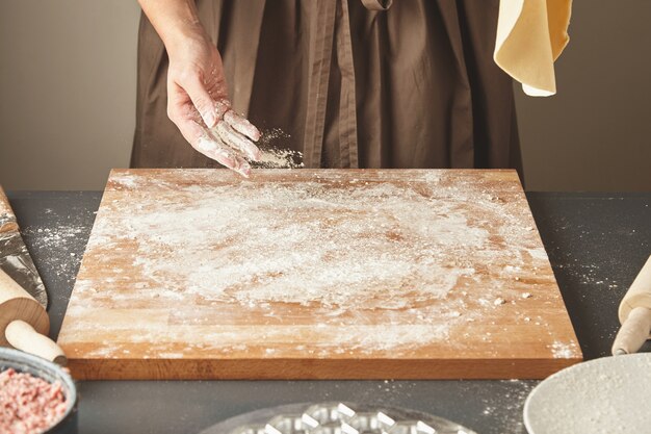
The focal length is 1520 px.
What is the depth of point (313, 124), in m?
2.06
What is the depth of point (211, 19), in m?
2.11
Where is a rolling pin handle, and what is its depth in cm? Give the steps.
Pixel: (33, 342)
Opposite edges: (6, 327), (67, 361)
Apparent span = sqrt((67 - 6)^2 + (361 - 327)^2) = 70 px
Physical span ≈ 6.8 cm
Distance = focal length * physical span / apparent span = 1520 * 6.8 / 70 = 147.7 cm
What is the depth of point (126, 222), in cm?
179.6
